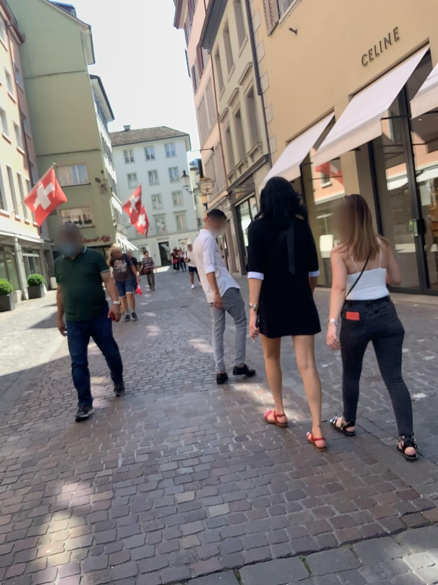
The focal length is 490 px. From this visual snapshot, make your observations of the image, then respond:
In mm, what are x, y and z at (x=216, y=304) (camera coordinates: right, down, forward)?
(-31, 130, 4844)

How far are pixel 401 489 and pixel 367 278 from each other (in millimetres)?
1167

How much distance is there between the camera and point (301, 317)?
3.11 meters

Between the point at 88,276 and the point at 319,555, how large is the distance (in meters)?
3.08

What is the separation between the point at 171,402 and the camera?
4281mm

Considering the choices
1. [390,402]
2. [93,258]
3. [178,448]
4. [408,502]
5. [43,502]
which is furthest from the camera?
[93,258]

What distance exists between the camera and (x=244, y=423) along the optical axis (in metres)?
3.62

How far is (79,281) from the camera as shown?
4.39 m

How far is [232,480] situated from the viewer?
9.00 ft

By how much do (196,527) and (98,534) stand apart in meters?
0.48

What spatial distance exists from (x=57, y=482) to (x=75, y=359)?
4.89 feet

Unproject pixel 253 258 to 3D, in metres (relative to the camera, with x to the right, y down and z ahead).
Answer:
(0.21, -0.20, 3.04)

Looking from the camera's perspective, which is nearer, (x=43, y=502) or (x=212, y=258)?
(x=43, y=502)

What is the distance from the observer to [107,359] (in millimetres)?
4621

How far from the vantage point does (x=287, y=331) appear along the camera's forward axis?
3.12 meters

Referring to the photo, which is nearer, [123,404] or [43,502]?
[43,502]

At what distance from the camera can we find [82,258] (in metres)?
4.41

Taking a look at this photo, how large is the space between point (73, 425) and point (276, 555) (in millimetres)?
2441

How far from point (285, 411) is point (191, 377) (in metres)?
1.46

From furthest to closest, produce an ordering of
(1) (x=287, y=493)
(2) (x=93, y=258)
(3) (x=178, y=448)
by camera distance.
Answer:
1. (2) (x=93, y=258)
2. (3) (x=178, y=448)
3. (1) (x=287, y=493)

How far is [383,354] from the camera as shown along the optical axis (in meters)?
2.88

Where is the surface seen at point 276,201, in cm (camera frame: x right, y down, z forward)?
(35, -55, 303)

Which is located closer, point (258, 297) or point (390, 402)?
point (258, 297)
